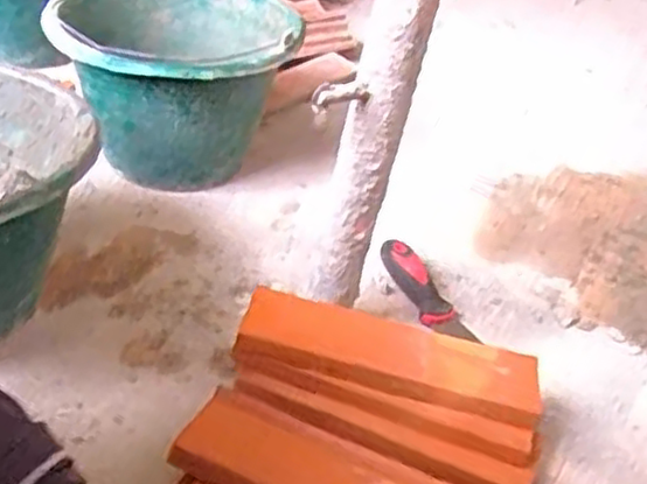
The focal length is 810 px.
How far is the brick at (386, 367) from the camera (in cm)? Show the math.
Endpoints: (241, 319), (540, 394)
Real size ≈ 23.9 cm
Apparent size = √((540 − 241)² + (394 − 319)²) = 308 px
Distance = focal length × real size / apparent size = 810 × 23.9 / 308 = 62.9 cm
